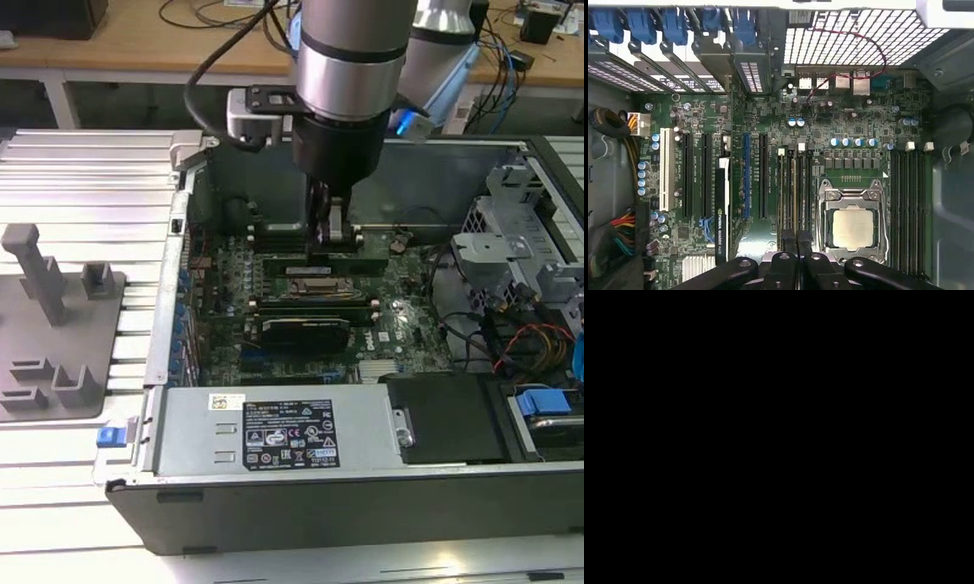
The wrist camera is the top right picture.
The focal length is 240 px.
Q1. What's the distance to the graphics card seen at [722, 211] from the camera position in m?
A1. ~0.190 metres.

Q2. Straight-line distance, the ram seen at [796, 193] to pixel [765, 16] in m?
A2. ~0.174 metres.

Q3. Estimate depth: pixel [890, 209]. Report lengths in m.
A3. ~0.262 metres.

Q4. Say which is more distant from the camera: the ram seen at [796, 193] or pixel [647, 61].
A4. The ram seen at [796, 193].

